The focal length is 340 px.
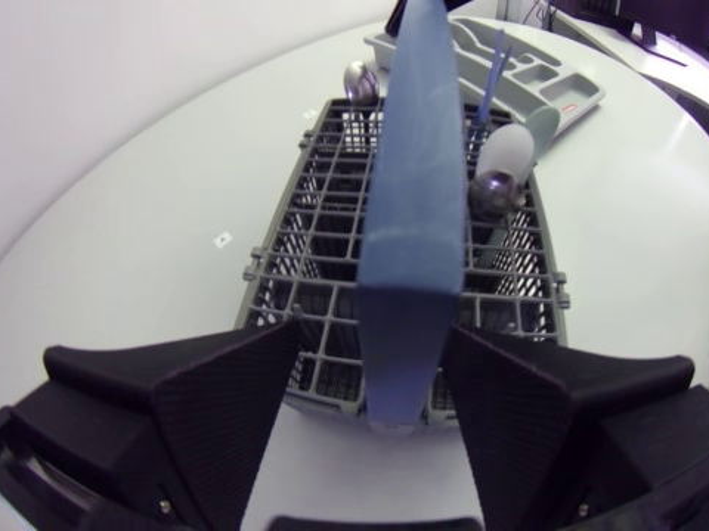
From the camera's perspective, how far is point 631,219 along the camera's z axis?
29.7cm

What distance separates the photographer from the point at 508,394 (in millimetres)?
61

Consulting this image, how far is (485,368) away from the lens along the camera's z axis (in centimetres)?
7.3

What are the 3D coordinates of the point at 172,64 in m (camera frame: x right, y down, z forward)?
(-0.341, -0.357, 0.463)

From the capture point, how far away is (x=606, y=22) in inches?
31.19

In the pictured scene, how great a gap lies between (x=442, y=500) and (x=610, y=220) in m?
0.336

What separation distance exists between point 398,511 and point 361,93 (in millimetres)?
302

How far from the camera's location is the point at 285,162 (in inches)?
15.24

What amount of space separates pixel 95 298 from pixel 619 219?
0.617 m

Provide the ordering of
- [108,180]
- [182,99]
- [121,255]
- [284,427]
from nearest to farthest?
[284,427] < [121,255] < [108,180] < [182,99]

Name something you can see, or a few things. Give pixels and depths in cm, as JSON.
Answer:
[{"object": "metal spoon", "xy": [497, 188], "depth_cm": 16.8}]

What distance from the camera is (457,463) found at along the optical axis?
0.659 feet

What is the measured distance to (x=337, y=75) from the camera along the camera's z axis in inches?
20.12

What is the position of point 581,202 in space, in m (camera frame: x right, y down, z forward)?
(0.259, -0.068, 0.316)

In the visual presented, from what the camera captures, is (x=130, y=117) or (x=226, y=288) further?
(x=130, y=117)

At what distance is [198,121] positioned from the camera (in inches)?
18.70

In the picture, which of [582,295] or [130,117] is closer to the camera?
[582,295]

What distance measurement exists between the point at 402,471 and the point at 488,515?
0.514 ft
